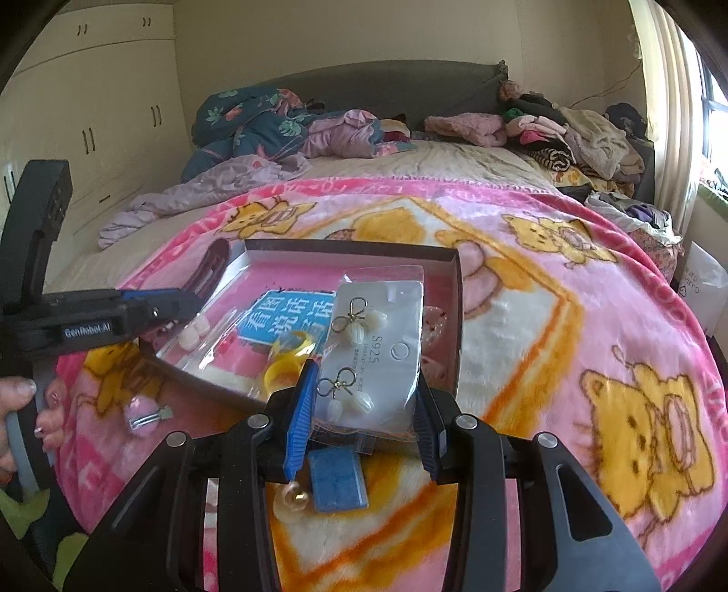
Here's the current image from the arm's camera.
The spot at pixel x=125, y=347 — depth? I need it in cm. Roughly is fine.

~26 centimeters

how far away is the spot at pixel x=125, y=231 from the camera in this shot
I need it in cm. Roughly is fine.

~76 centimeters

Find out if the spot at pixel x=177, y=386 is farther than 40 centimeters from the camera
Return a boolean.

false

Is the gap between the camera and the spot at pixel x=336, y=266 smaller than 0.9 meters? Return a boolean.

true

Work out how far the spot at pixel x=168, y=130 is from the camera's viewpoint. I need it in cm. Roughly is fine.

~186 centimeters

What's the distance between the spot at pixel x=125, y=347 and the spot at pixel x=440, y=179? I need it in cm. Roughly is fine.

~76 centimeters

